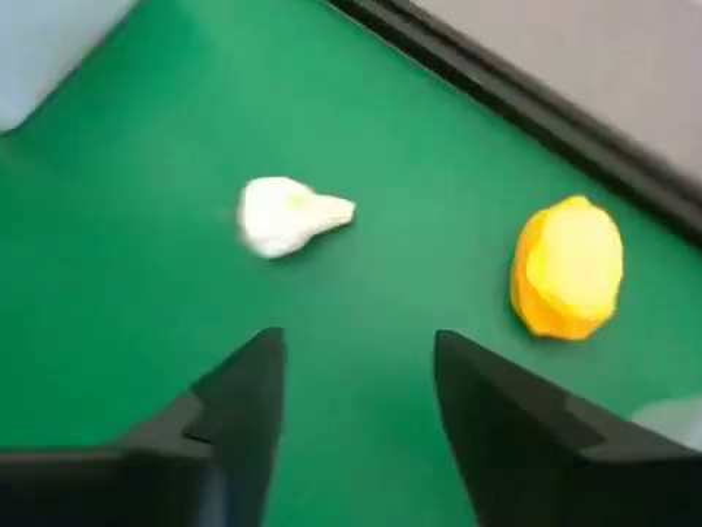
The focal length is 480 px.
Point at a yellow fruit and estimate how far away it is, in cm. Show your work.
Location: (568, 270)
Edges: (566, 199), (566, 338)
Apparent size = 338 - 199 = 139 px
Real size ~ 6.7 cm
Distance = focal length * real size / apparent size = 480 * 6.7 / 139 = 23.1 cm
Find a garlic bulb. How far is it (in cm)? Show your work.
Location: (284, 212)
Edges: (239, 217), (351, 217)
Apparent size = 351 - 239 = 112 px
Real size ~ 6.4 cm
Distance = focal length * real size / apparent size = 480 * 6.4 / 112 = 27.4 cm
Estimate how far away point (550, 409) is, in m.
0.07
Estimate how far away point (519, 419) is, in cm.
6.9
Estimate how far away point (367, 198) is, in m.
0.28
